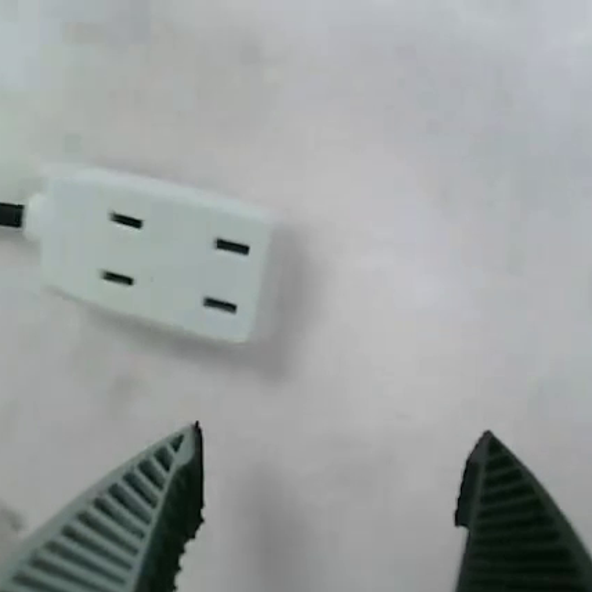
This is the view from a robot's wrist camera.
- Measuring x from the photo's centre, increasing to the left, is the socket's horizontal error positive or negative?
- Positive.
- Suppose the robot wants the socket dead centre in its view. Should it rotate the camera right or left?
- Left.
